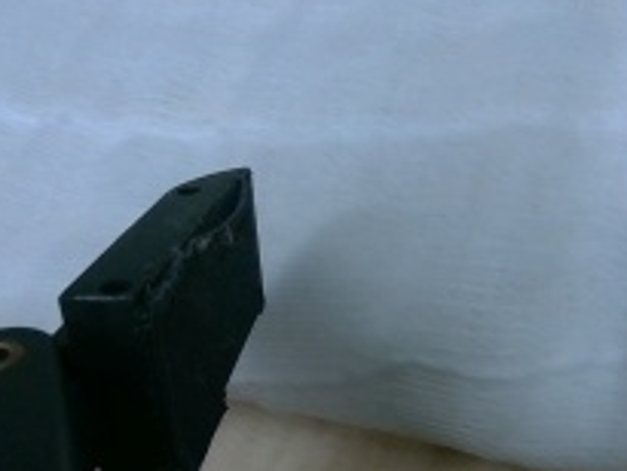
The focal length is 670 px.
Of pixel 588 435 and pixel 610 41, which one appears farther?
pixel 610 41

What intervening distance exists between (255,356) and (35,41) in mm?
104

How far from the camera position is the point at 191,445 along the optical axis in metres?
0.08

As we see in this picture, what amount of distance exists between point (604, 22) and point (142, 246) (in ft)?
0.34

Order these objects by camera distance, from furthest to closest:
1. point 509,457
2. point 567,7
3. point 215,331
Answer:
point 567,7 → point 509,457 → point 215,331

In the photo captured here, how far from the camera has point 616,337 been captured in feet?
0.31

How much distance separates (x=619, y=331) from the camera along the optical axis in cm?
9.3

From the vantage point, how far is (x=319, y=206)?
12.0cm

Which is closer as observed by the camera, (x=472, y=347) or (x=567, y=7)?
(x=472, y=347)

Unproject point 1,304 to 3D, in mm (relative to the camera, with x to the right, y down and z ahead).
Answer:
(-54, 12, 130)

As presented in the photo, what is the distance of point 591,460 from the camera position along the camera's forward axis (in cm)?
10.4

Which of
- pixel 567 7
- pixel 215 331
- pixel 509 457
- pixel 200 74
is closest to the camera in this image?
pixel 215 331

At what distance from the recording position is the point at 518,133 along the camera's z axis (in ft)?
0.41

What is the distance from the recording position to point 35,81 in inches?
6.40

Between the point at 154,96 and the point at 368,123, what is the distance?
5.0 cm

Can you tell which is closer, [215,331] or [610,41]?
[215,331]

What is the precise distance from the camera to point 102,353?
0.07 metres

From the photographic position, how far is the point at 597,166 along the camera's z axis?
106 millimetres

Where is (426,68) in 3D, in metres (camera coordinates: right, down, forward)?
(0.024, -0.035, 0.136)

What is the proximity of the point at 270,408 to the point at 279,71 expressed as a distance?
7.0 centimetres

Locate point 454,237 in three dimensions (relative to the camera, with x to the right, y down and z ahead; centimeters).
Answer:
(2.3, 0.0, 10.6)

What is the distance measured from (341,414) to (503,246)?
0.139 ft
